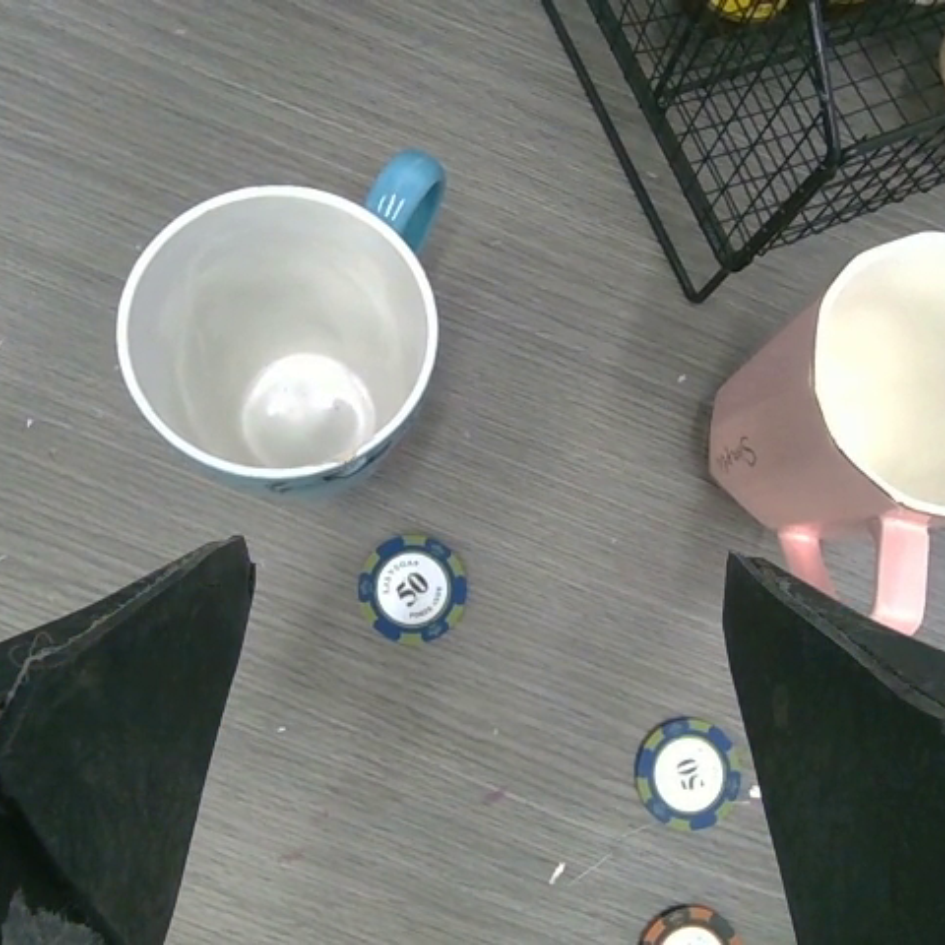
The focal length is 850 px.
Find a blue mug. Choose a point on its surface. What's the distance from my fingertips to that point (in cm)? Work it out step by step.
Where the fingertips would meet: at (481, 572), depth ≈ 14.9 cm
Blue mug: at (276, 310), depth ≈ 28.8 cm
Ahead = object depth − fingertip depth = 28.8 − 14.9 = 13.9 cm
Right of the fingertips ≈ -7.2 cm
Down from the fingertips ≈ -7.3 cm
Straight-line distance = √(ahead² + right² + down²) = √(13.9² + (-7.2)² + (-7.3)²) = 17.3 cm
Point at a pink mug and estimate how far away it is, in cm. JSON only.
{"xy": [890, 428], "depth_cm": 27.6}
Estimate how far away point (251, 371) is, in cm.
31.0
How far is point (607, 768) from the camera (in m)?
0.31
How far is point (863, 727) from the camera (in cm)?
9.4
